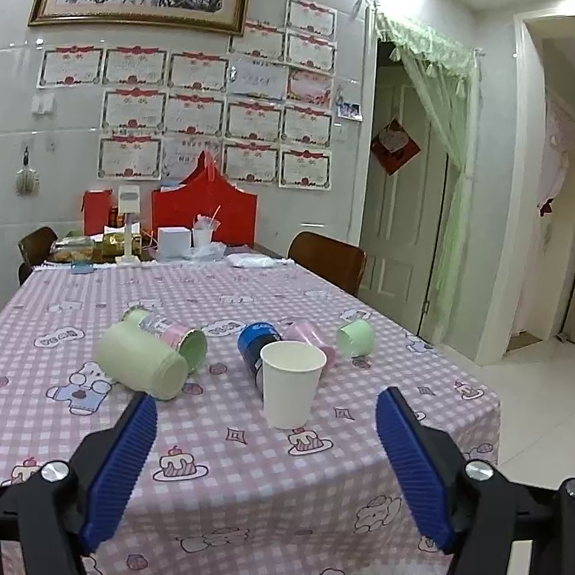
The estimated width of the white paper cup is 0.062 m.
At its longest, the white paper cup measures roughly 0.104 m.
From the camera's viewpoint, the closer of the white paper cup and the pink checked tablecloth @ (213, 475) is the pink checked tablecloth.
